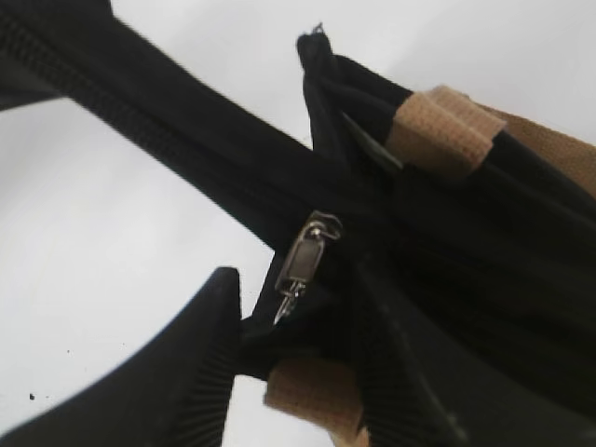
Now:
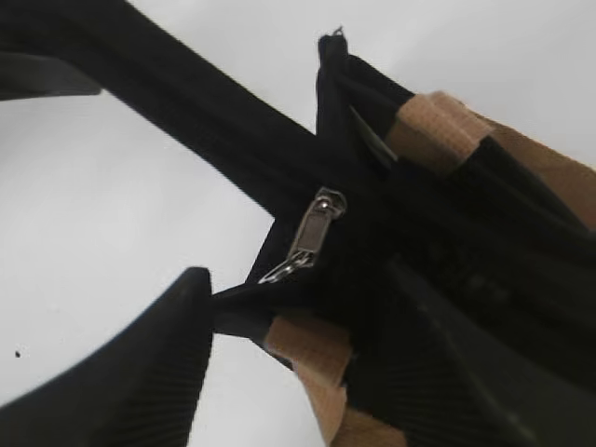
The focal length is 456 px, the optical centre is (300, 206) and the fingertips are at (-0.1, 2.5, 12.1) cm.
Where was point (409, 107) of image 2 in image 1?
[407, 109]
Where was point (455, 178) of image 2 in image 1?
[469, 184]
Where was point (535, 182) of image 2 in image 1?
[562, 181]
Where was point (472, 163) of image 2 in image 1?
[487, 167]
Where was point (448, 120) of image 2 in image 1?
[453, 119]
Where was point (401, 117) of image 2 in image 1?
[399, 121]
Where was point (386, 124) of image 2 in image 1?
[384, 129]
